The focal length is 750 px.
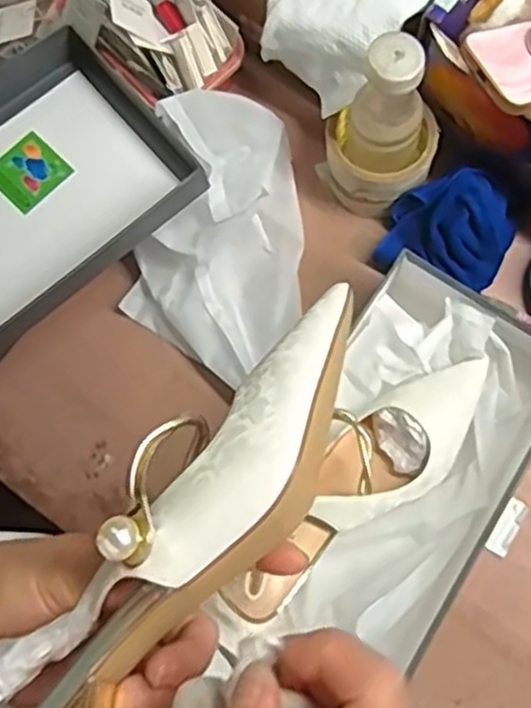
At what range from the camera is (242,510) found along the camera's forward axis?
1.026 feet

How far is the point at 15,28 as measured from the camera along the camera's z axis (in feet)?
2.306

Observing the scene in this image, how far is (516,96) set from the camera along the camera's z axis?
1.614 ft

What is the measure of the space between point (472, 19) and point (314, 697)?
49.4 centimetres

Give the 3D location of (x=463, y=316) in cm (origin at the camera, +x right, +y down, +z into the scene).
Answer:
(14.8, -2.9, 55.3)

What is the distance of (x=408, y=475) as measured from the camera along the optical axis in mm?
558

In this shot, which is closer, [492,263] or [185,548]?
[185,548]

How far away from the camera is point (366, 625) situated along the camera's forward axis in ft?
1.641

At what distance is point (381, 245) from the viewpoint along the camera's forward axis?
62.5cm

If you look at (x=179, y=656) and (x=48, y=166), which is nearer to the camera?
(x=179, y=656)

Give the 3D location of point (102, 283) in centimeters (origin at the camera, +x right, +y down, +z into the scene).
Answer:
(-13.5, -6.2, 64.7)

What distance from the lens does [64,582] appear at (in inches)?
13.63

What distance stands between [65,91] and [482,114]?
33.4cm

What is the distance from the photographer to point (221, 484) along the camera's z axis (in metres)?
0.316

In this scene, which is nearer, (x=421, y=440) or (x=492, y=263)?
(x=421, y=440)

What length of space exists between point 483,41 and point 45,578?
17.02 inches

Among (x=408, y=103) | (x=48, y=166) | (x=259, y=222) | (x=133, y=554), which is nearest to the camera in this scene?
(x=133, y=554)

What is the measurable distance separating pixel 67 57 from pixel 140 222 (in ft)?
0.527

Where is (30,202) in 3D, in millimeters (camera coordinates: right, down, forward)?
(-174, -115, 573)

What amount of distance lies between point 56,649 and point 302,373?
143mm

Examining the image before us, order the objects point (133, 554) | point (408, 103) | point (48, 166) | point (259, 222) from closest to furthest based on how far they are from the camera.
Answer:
point (133, 554)
point (408, 103)
point (48, 166)
point (259, 222)

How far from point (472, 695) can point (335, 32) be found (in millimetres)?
501

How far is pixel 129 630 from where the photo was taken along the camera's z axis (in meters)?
0.310
